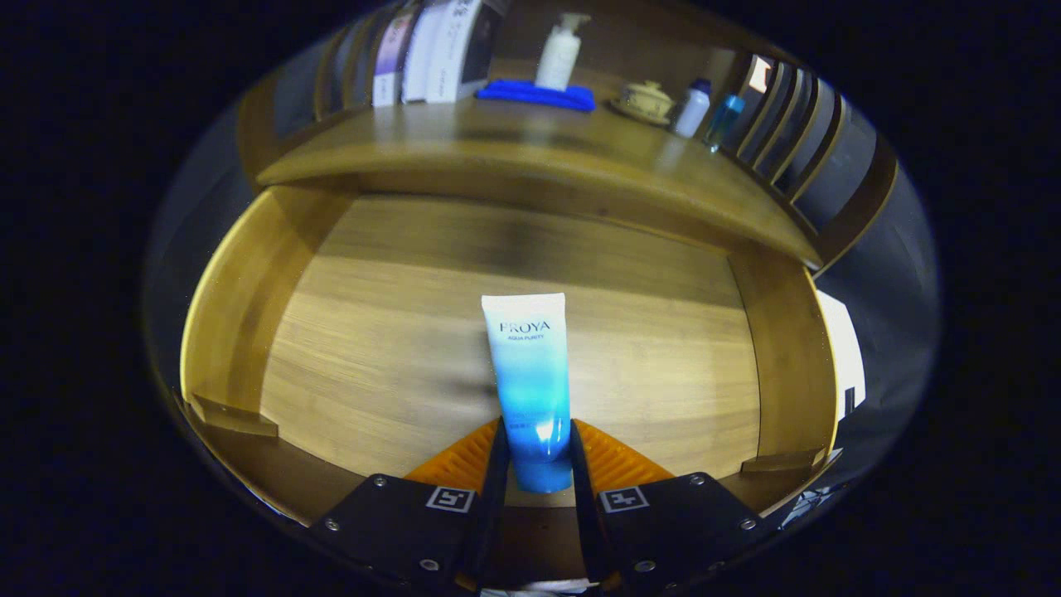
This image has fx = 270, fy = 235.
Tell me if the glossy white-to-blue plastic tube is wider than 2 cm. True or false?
true
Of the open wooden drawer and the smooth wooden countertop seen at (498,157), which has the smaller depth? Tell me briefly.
The smooth wooden countertop.
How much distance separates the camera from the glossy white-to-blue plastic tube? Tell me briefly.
11.7 cm, roughly.
